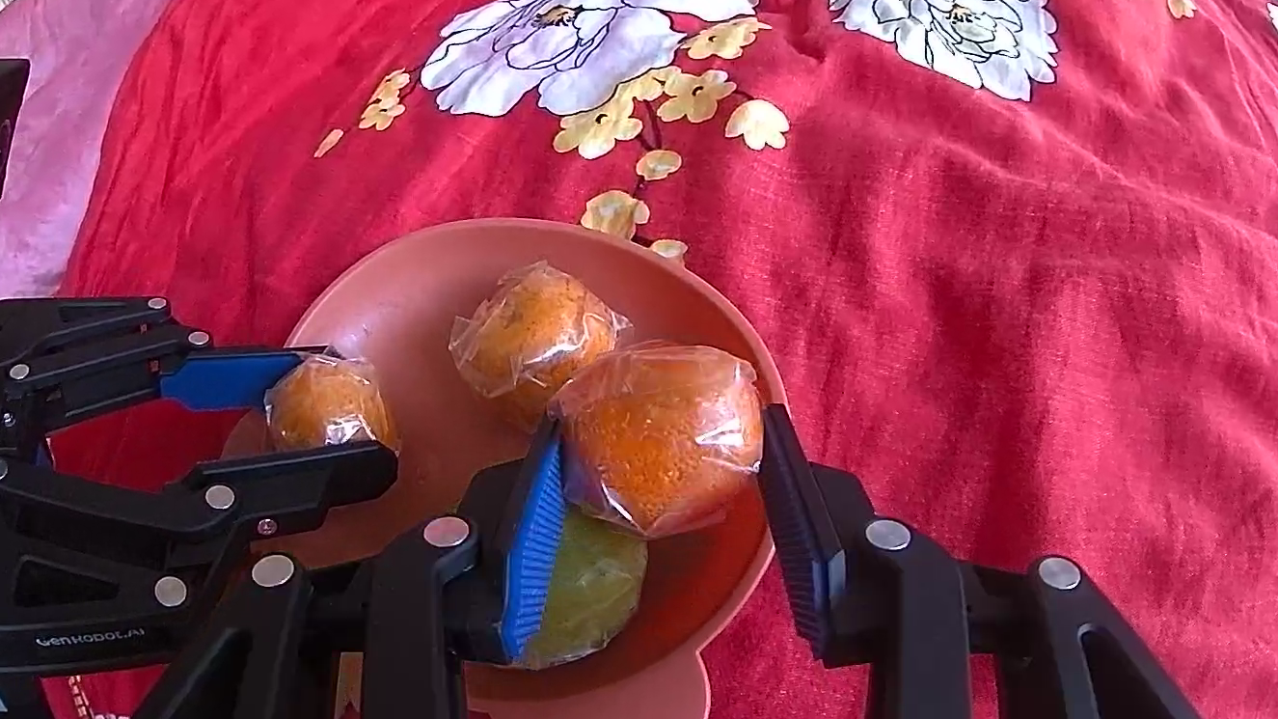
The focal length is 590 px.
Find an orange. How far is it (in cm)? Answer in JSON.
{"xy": [663, 424], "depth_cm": 9.7}
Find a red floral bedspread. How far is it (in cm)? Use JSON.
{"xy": [1059, 228], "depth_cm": 14.8}
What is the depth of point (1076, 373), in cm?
12.6
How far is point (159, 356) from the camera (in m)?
0.12
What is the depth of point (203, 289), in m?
0.22
